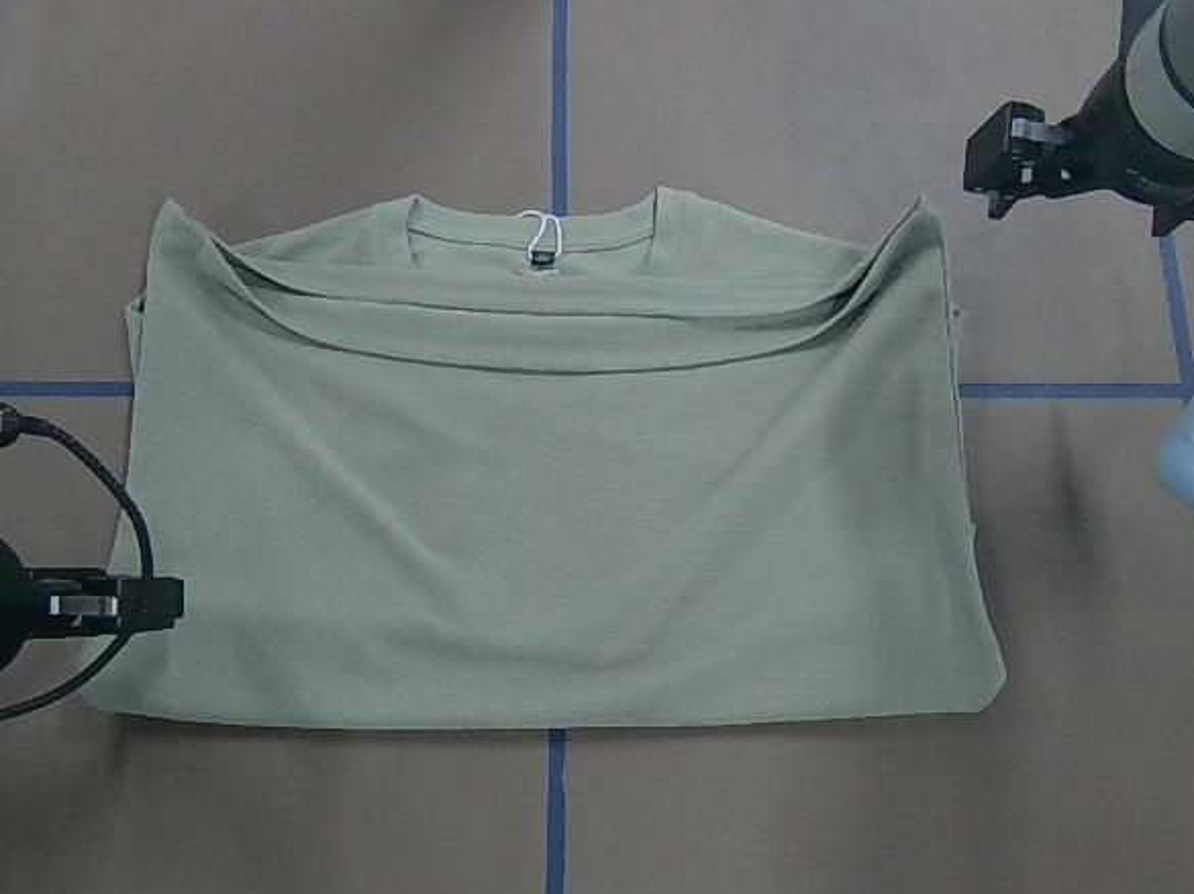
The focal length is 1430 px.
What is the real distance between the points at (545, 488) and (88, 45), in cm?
46.2
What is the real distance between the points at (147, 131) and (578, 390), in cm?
35.6
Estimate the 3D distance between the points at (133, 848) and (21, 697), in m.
0.115
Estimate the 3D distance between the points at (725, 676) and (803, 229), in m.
0.314
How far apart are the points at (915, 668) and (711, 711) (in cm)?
11.9
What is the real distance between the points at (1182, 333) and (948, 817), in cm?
35.9
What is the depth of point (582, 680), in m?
0.821
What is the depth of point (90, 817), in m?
0.798
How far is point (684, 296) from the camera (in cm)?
90.9
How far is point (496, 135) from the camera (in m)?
0.972
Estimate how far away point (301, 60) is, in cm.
98.4
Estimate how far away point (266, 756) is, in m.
0.816
